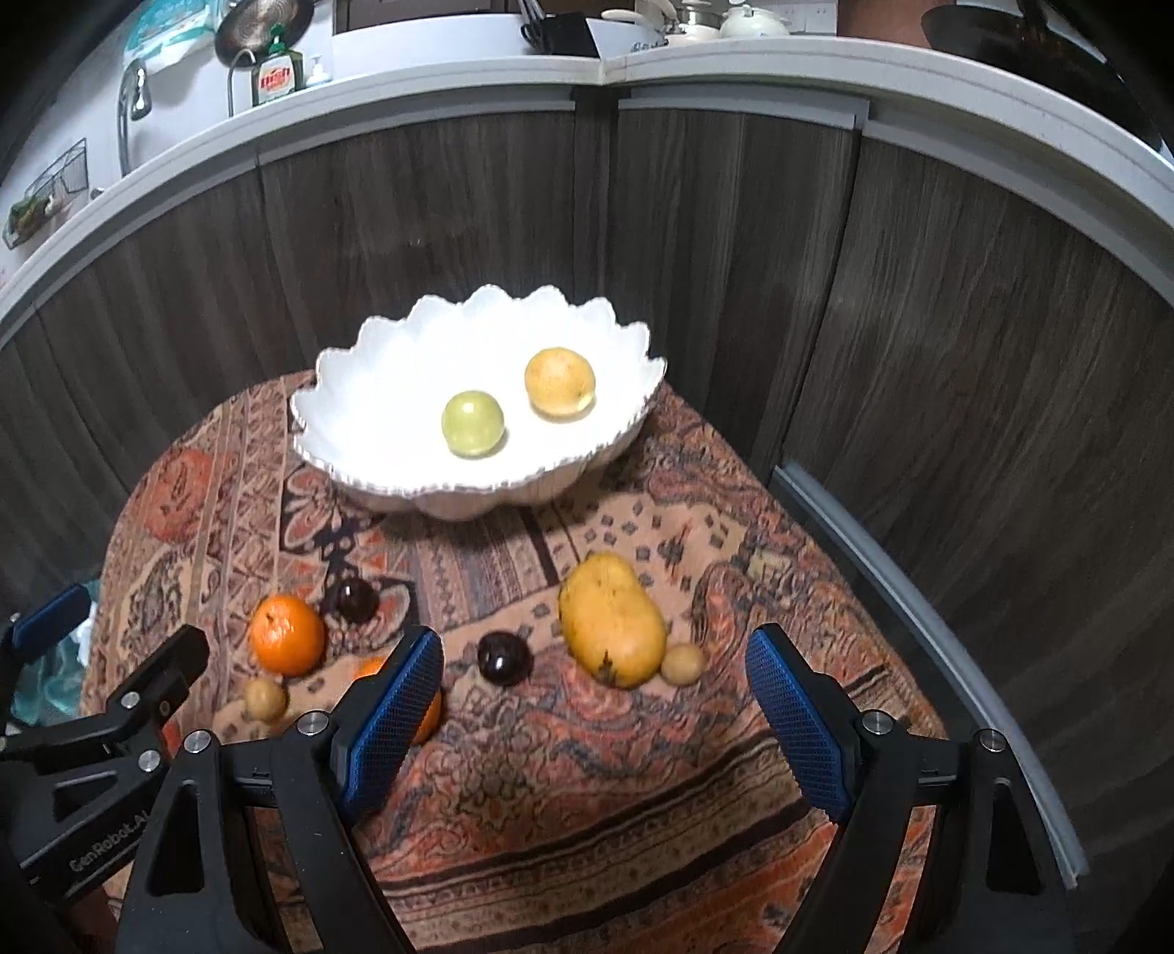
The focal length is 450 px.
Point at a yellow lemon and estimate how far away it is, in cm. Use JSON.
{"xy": [560, 382], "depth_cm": 32.5}
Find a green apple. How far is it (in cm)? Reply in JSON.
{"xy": [474, 424], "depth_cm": 30.8}
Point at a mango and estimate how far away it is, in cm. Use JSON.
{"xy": [611, 618], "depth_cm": 20.9}
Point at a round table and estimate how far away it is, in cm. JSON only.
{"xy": [624, 823], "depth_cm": 17.0}
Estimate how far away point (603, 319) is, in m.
0.377
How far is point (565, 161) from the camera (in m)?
0.465
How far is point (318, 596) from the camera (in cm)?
24.8
